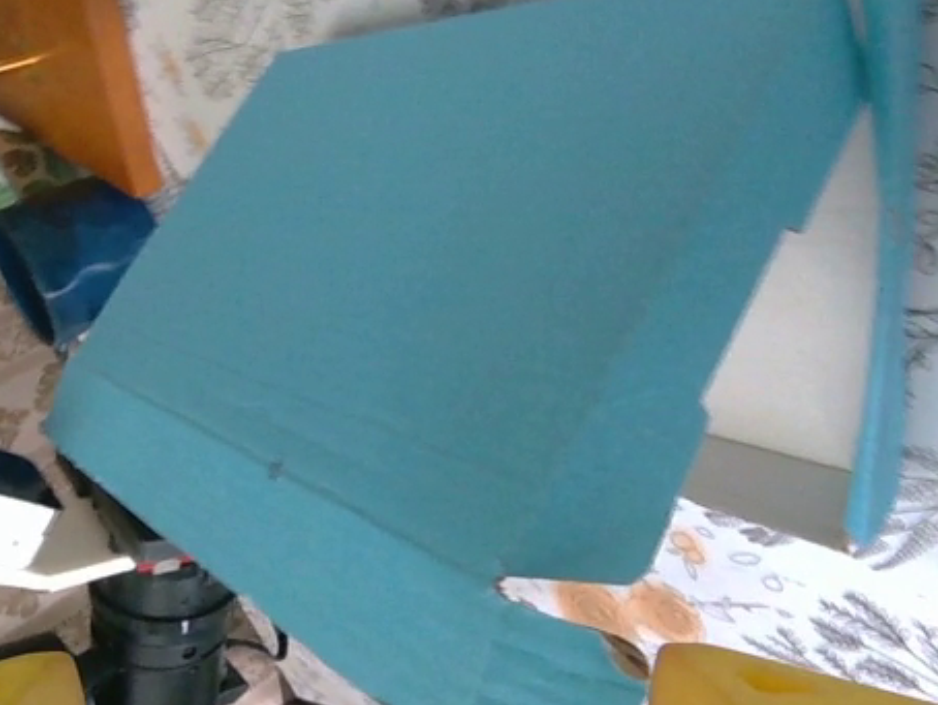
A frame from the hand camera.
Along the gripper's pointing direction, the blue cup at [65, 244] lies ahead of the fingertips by 386 millimetres.
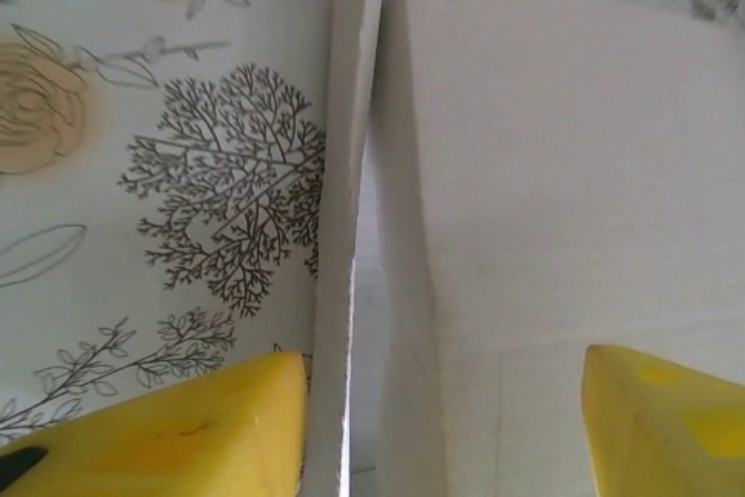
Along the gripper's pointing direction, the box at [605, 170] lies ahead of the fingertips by 61 millimetres.
